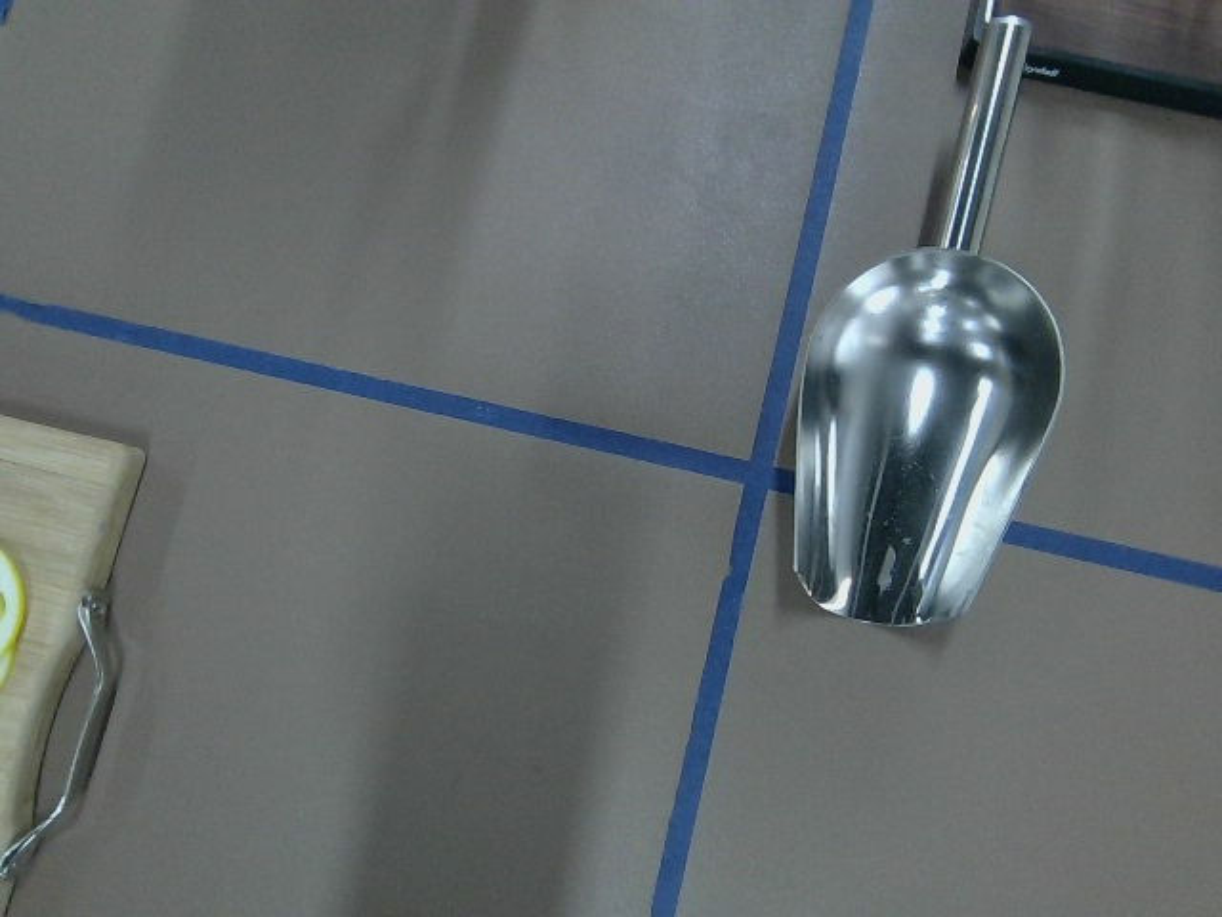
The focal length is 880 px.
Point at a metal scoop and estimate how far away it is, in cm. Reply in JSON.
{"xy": [930, 381], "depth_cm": 33.0}
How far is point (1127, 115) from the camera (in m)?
0.380
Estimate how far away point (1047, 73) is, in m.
0.379
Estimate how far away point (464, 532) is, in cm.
37.0
